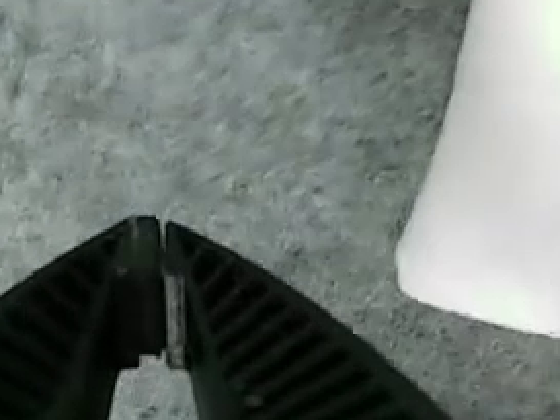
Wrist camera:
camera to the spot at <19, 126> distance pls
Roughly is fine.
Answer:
0.17 metres
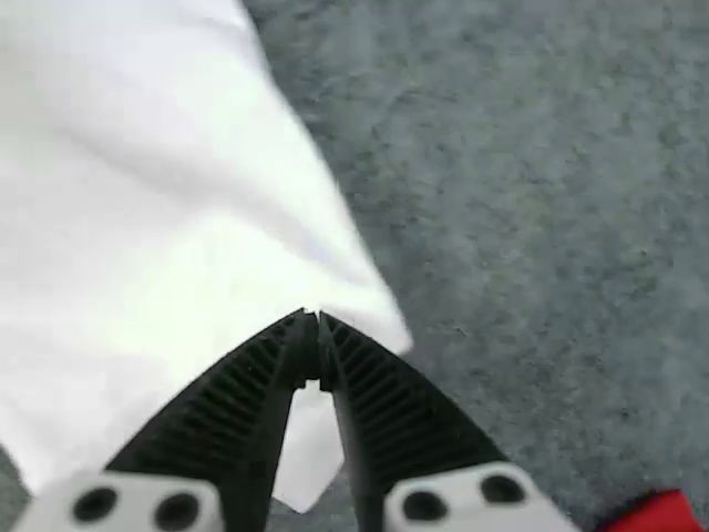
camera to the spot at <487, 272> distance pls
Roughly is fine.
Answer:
0.19 metres
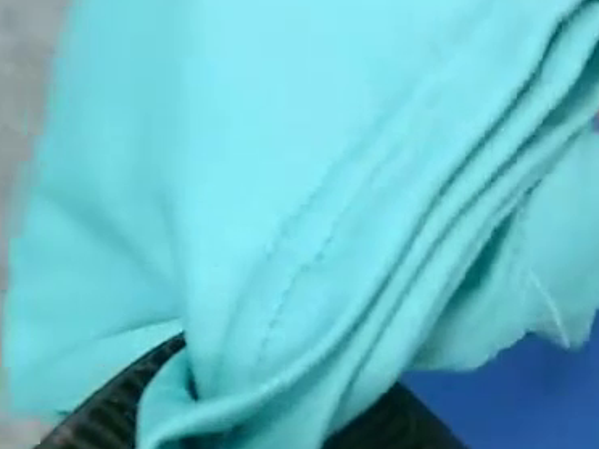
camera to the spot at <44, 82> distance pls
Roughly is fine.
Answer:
0.25 metres
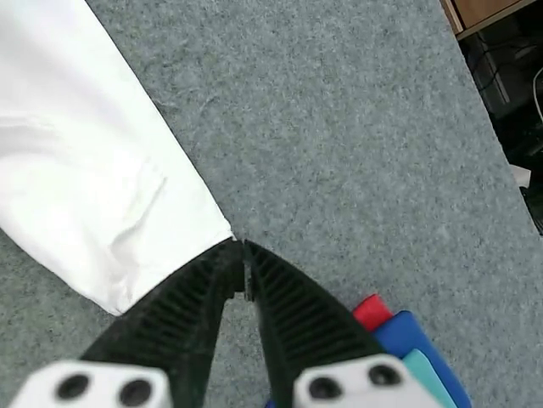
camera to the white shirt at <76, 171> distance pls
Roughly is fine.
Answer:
0.25 metres
